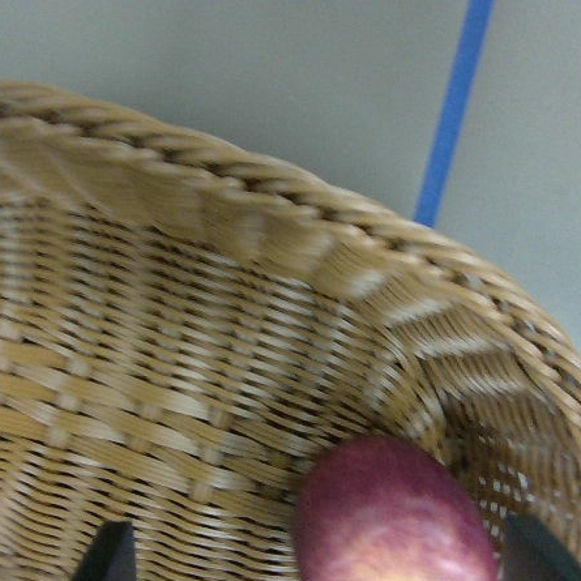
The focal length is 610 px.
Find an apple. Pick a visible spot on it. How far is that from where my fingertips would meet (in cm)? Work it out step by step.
Where the fingertips would meet: pixel (314, 532), depth ~ 16.0 cm
Apple: pixel (393, 551), depth ~ 21.6 cm
Ahead = object depth - fingertip depth = 21.6 - 16.0 = 5.6 cm
Right of the fingertips ~ 3.2 cm
Down from the fingertips ~ 2.7 cm
Straight-line distance = sqrt(ahead**2 + right**2 + down**2) = sqrt(5.6**2 + 3.2**2 + 2.7**2) = 7.0 cm
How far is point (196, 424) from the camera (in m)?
0.263
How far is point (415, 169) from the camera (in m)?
0.259
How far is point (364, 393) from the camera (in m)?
0.262
